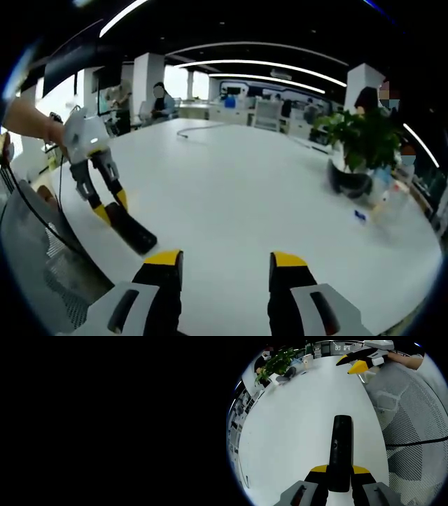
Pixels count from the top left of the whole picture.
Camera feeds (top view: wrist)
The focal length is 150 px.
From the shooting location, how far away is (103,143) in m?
0.157

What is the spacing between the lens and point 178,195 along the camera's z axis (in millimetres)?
314

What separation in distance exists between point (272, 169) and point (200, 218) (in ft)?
0.993

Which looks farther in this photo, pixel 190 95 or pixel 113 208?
pixel 190 95

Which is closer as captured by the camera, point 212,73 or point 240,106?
point 240,106

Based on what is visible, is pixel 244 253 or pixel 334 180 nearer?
pixel 244 253

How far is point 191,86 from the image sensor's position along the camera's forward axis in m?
4.922

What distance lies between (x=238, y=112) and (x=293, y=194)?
247.8cm

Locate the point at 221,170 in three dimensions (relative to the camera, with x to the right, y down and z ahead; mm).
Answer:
(-8, -31, 426)

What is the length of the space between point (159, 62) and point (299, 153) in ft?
13.768

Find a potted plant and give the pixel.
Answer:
[358, 150]

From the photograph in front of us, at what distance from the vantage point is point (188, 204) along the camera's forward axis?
0.957 feet

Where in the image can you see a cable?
(200,127)

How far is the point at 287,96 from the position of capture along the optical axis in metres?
4.530

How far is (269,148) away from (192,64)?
5247 millimetres

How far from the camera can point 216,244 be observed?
0.217 meters

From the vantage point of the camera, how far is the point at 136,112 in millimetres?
3034

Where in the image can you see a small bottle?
(394, 196)

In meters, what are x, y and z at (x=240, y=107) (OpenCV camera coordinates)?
(0.358, -1.648, 3.012)

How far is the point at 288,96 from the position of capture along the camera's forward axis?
4527mm
